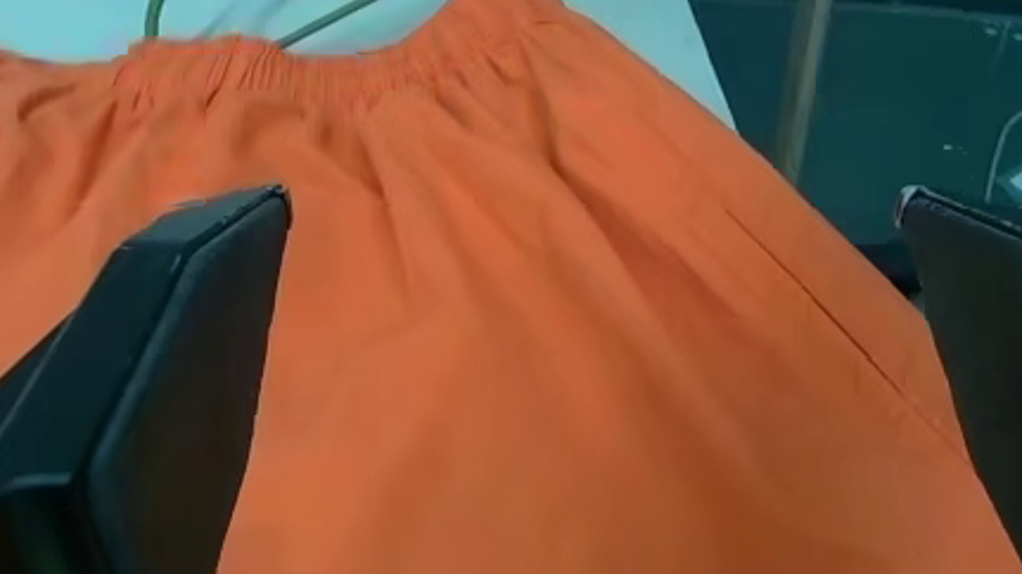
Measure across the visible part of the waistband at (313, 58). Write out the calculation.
Physical span: about 16.4 cm
Edge pixels: (131, 94), (567, 10)
Span in the image = sqrt((567 - 131)^2 + (94 - 10)^2) = 444 px
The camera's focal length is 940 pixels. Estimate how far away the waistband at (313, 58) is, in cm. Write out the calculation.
Depth = focal length * physical span / span in the image = 940 * 16.4 / 444 = 34.7 cm
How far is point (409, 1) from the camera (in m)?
0.401
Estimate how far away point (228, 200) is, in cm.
9.5
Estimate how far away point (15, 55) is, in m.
0.365
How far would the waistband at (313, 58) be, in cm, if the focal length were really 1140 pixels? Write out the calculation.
Depth = focal length * physical span / span in the image = 1140 * 16.4 / 444 = 42.1 cm
